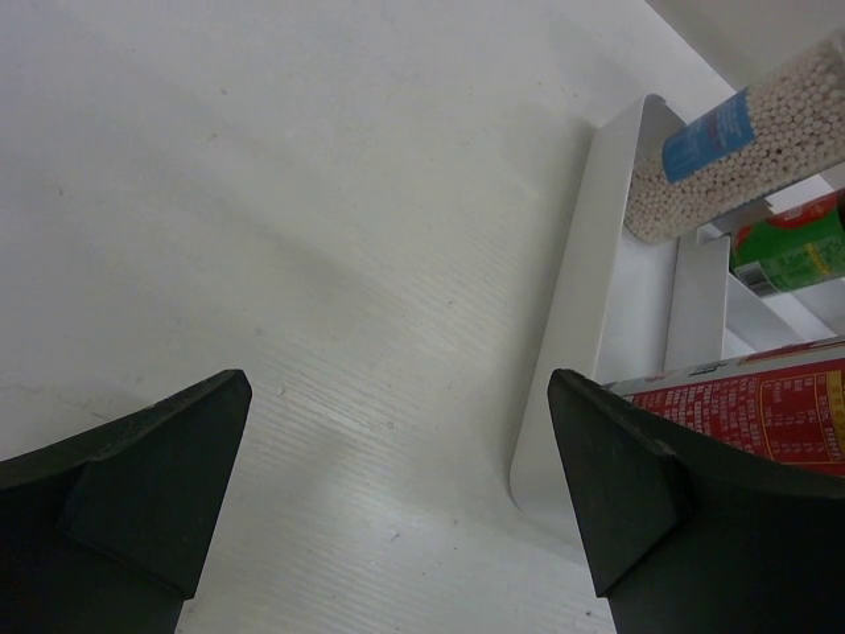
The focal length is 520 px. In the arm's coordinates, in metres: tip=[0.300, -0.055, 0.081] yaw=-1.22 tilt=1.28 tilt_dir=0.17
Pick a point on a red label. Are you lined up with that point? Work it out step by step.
Red label: pixel (779, 415)
Spot straight below the gripper: (313, 418)
Error right in the image ≈ 0.122 m
Error up in the image ≈ -0.006 m
Image right, in the arm's axes = (cos(yaw), sin(yaw)) = (cos(-1.22), sin(-1.22)) = (0.344, -0.939)
Image up, in the arm's axes = (-sin(yaw), cos(yaw)) = (0.939, 0.344)
Move = error right · image right + error up · image up = 0.122 · (0.344, -0.939) + (-0.006) · (0.939, 0.344) = (0.036, -0.117) m
Goal = tip + move = (0.300, -0.055) + (0.036, -0.117) = (0.336, -0.172) m
Length of the move = √(0.036² + (-0.117)²) = 0.122 m
Lined up (within 0.02 m)? 0.122 ≥ 0.02, so no
